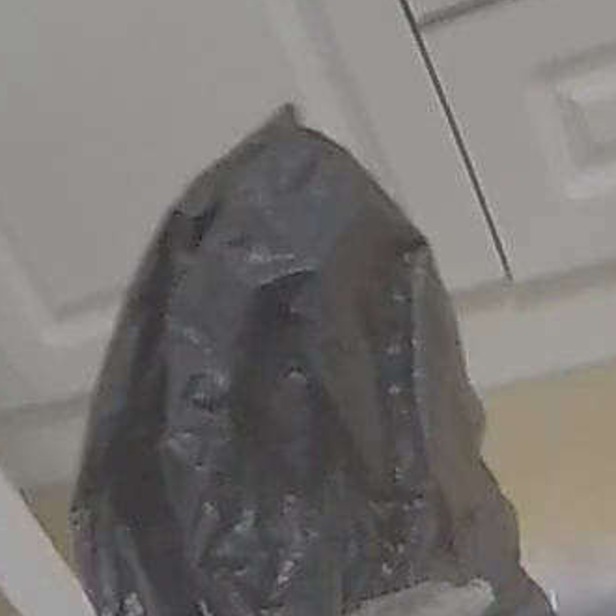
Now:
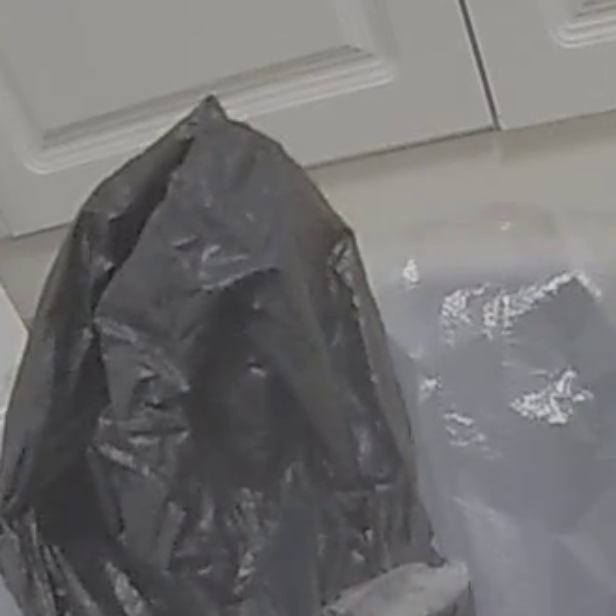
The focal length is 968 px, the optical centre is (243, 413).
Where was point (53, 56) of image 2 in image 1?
[63, 234]
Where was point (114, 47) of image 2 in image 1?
[124, 223]
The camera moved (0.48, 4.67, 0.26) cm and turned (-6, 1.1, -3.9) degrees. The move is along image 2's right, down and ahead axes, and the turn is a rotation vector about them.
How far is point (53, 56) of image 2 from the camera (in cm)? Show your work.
Match in image 1: (63, 234)
Lens distortion: too large to triangulate
Estimated depth: about 66.6 cm
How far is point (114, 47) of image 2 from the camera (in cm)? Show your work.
Match in image 1: (124, 223)
Lens distortion: too large to triangulate
Estimated depth: about 64.8 cm
